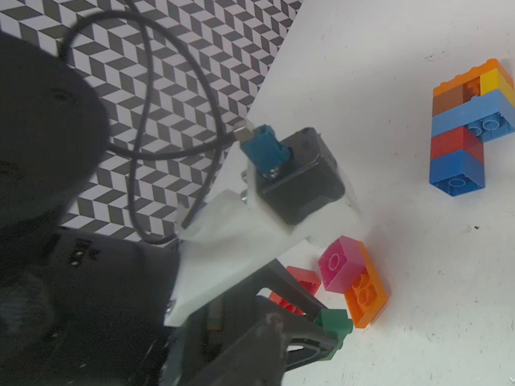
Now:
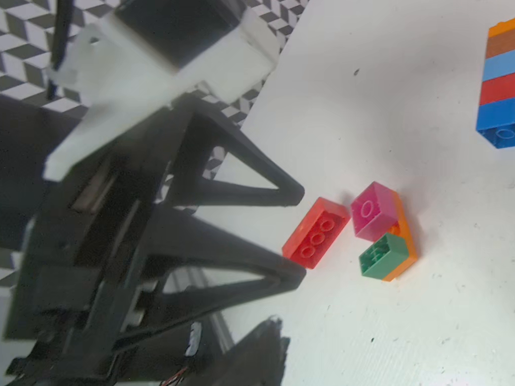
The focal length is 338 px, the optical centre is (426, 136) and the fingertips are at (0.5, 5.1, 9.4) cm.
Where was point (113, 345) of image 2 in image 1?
out of view
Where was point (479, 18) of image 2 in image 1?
[427, 78]
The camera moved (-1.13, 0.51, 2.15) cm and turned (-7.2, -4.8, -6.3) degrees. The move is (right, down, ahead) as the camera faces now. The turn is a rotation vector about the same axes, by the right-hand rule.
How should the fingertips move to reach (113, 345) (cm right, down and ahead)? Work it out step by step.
In image 1: out of view, so can't triangulate
Depth by eye ≈ 13.7 cm
Right of the camera ≈ -12.9 cm
Down from the camera ≈ 7.9 cm
From the fingertips = (right, down, depth) - fingertips = (-12.9, 7.9, 13.7) - (0.5, 5.1, 9.4) = (-13.4, 2.8, 4.3) cm
Between the fingers? no
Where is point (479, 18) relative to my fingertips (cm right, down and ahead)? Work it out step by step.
In image 1: (427, 78)
Lens distortion: small, but non-square pixels can throw off triangulation
Depth by eye ≈ 31.1 cm
Right of the camera ≈ 4.9 cm
Down from the camera ≈ -10.2 cm
From the fingertips = (right, down, depth) - fingertips = (4.9, -10.2, 31.1) - (0.5, 5.1, 9.4) = (4.4, -15.3, 21.7) cm
Between the fingers? no
